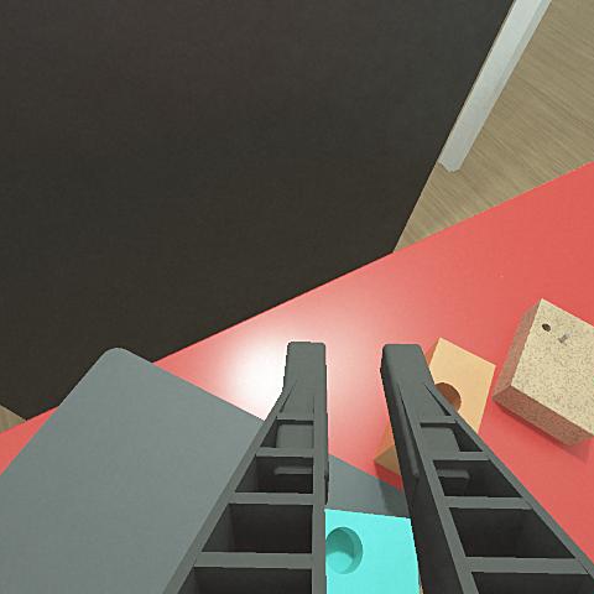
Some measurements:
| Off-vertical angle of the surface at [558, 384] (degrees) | 90° |
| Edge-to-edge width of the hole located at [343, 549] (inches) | 1 inch |
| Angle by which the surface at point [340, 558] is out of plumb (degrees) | 90° |
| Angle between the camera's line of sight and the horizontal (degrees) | 57° |
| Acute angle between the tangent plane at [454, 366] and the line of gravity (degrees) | 90° |
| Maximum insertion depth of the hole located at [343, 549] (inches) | 1 inch |
